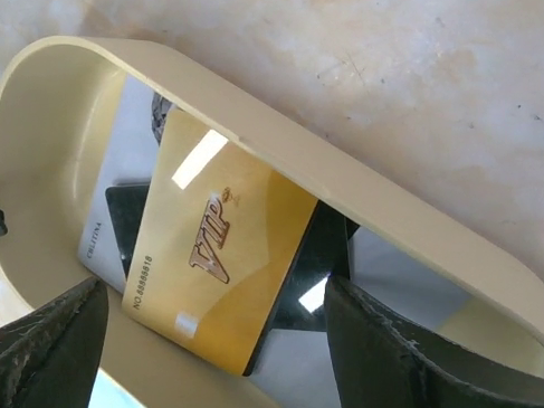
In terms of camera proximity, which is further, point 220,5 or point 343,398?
point 220,5

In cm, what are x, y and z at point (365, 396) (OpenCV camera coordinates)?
(2.1, 4.3, 10.9)

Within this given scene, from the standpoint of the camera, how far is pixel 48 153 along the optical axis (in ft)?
0.582

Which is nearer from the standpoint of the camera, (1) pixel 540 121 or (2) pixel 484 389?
(2) pixel 484 389

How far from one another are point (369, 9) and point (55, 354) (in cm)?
12.0

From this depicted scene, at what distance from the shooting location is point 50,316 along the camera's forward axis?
0.101m

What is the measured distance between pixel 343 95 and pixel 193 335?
9.9 cm

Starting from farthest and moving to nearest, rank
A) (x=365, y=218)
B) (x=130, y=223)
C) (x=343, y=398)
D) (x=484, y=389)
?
(x=130, y=223)
(x=343, y=398)
(x=365, y=218)
(x=484, y=389)

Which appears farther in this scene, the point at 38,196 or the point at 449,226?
the point at 38,196

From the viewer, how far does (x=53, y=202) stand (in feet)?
0.615

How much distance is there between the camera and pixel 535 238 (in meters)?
0.137

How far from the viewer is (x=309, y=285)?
15.4 cm

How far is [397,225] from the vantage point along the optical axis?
0.111 metres

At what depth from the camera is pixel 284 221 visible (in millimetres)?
150

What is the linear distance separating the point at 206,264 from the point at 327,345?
4.9cm

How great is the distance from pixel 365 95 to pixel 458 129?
0.027 m

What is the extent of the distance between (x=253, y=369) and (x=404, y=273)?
0.068 m

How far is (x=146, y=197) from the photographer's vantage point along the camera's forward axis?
169 mm

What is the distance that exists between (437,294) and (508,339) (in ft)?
0.071

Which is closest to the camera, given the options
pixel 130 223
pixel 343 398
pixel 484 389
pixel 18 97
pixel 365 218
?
pixel 484 389

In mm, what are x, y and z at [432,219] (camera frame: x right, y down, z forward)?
(41, 4, 128)

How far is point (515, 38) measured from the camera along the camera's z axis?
0.127 m

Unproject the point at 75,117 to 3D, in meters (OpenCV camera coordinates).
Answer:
(-0.074, -0.032, 0.177)
